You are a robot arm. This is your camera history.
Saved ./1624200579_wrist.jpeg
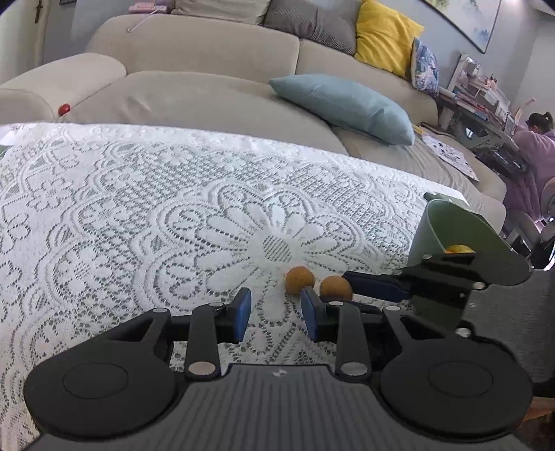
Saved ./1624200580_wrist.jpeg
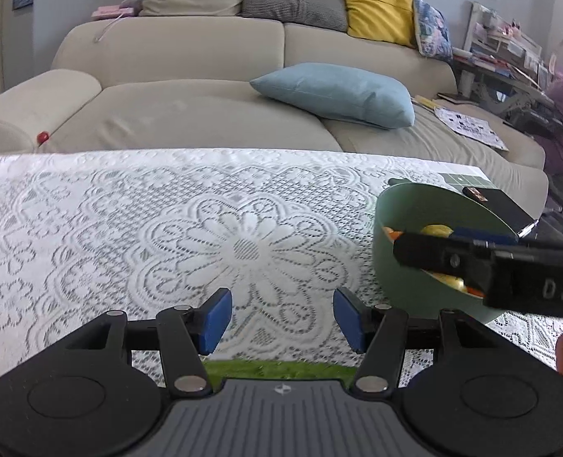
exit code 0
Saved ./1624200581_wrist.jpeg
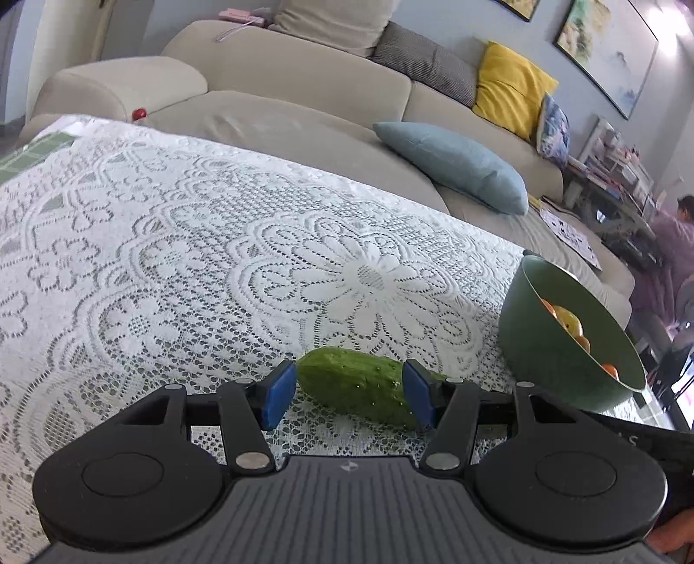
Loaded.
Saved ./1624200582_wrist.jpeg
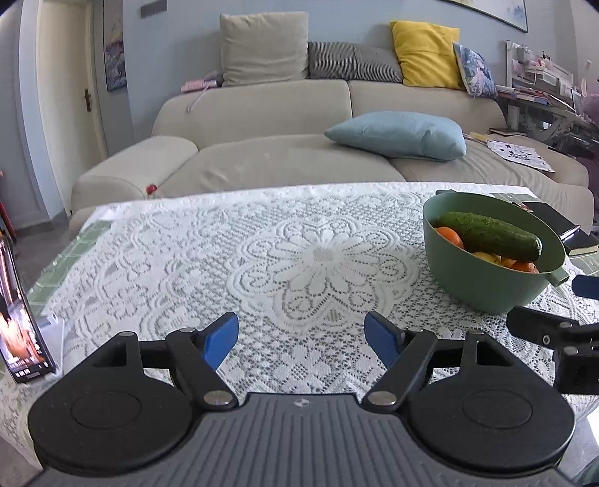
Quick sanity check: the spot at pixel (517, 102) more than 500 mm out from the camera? yes
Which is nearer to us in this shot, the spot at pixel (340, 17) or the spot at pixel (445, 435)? the spot at pixel (445, 435)
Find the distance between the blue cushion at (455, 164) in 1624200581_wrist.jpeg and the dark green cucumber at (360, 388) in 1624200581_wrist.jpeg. approximately 732 mm
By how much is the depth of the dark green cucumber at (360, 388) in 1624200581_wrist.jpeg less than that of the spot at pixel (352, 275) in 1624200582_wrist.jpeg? 186 mm
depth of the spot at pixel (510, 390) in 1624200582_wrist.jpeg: approximately 51 mm
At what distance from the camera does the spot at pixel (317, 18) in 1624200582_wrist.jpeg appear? approximately 1101 mm
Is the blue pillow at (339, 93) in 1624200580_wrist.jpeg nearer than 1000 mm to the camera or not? yes
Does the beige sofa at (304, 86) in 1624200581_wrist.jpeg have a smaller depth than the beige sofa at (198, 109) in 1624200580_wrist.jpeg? no
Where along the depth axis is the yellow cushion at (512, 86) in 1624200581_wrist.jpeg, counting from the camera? approximately 1126 mm
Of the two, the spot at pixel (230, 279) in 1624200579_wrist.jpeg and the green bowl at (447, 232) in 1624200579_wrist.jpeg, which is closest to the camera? the spot at pixel (230, 279) in 1624200579_wrist.jpeg
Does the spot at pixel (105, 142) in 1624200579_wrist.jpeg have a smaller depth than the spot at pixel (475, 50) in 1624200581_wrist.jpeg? yes
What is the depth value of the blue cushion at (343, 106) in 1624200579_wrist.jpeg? approximately 652 mm
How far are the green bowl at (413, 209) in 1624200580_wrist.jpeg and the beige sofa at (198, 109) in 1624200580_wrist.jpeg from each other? approximately 568 mm
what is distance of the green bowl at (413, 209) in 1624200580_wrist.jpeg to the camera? approximately 360 mm
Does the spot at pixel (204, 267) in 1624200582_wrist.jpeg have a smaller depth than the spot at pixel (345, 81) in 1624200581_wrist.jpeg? yes
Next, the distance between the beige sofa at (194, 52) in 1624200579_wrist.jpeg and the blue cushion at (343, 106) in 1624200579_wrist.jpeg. approximately 705 mm
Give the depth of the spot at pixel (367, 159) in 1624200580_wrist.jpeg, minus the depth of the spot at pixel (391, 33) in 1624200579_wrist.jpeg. -383 mm
